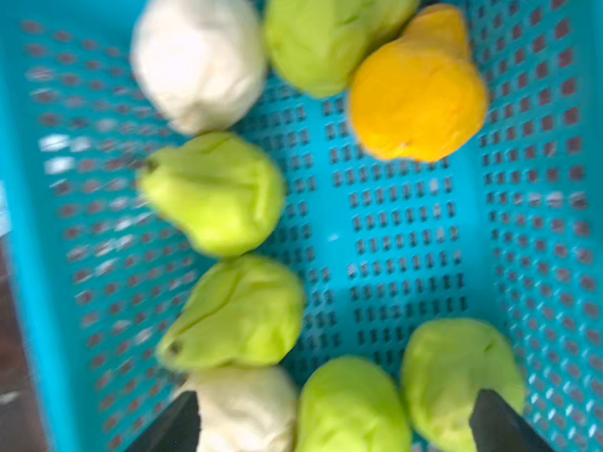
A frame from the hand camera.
Input: A vertical line starts at the photo's centre and slides sideways. To cross the orange fruit at (416, 93) before reaching a side edge, which way should it slide, right or left?
A) left
B) right
Output: B)
Input: With y growing downward, would a filter keeping objects whose y is smaller than the y of the orange fruit at (416, 93) keep the green pear at (343, 439)?
A) no
B) yes
Output: A)
Input: If the photo were rotated 180 degrees, which side of the orange fruit at (416, 93) would the cream pear at (242, 429) be on, left or right?
A) right
B) left
Output: A)
Input: If your gaze crosses the photo side to side and lands on the cream pear at (242, 429) later than the green pear at (343, 439), which edge is it heading toward, left or right?
A) right
B) left
Output: B)
